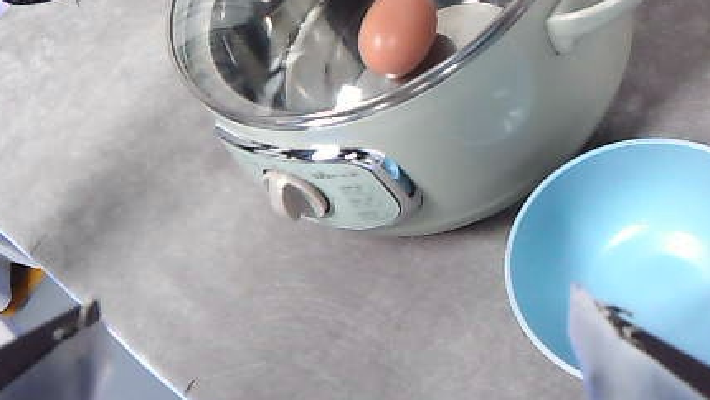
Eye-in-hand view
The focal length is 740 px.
From the wrist camera, does the reddish-brown egg show up left or right of the gripper? Right.
Determine whether the steamer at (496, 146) is within 400 mm of the end-effector fingertips. Yep.
Depth reading at the plate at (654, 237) (mm)? 367 mm.
Do I correct left or right to get aligned with the plate? Right.
